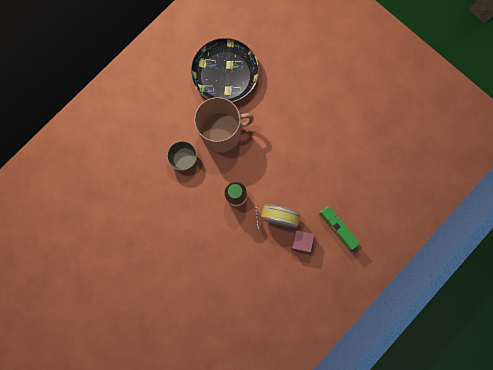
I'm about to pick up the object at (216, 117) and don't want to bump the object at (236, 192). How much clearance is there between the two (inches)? around 3 inches
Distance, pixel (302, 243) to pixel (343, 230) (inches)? around 4 inches
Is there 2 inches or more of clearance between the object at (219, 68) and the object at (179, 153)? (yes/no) yes
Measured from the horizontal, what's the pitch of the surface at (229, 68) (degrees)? around 0 degrees
